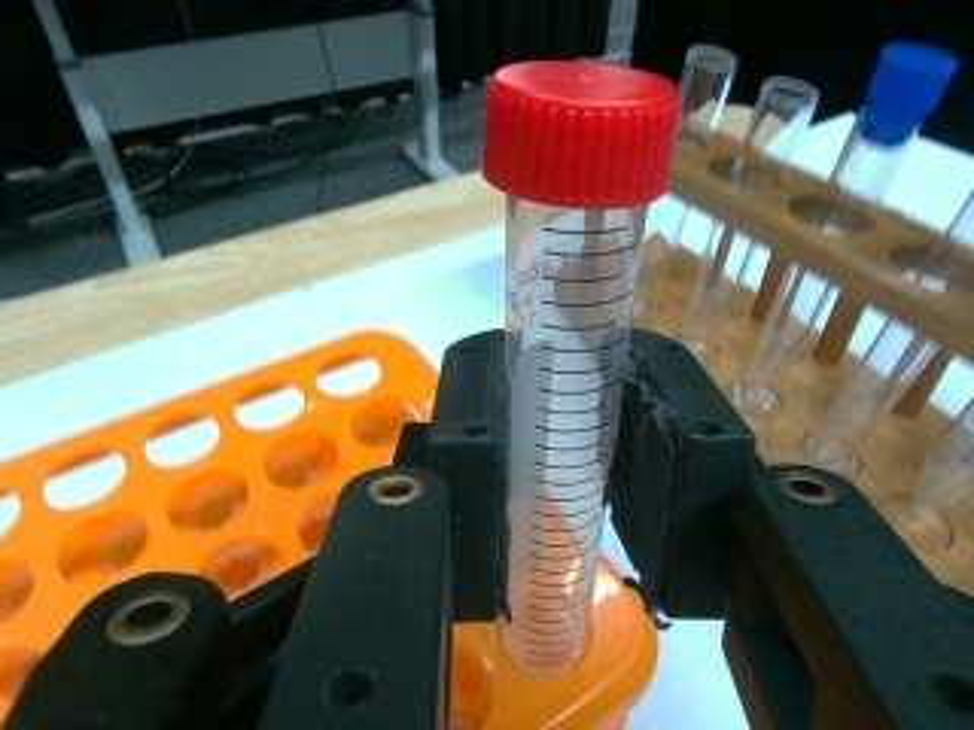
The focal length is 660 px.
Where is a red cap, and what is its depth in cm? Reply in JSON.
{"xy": [582, 114], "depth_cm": 5.5}
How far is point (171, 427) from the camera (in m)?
0.170
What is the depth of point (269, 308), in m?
0.286
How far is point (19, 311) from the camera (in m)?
0.315
